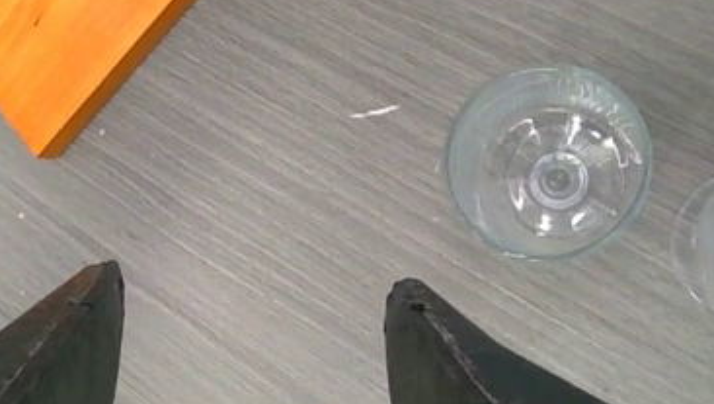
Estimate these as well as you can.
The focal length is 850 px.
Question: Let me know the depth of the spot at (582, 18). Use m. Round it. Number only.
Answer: 0.40

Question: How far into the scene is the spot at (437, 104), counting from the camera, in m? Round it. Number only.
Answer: 0.42

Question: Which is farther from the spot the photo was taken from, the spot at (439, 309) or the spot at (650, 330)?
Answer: spot at (650, 330)

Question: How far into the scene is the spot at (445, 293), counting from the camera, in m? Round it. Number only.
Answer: 0.41

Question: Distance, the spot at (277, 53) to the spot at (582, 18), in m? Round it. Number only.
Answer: 0.15

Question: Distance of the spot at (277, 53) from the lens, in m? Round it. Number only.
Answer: 0.44

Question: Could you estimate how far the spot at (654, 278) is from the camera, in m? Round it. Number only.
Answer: 0.39

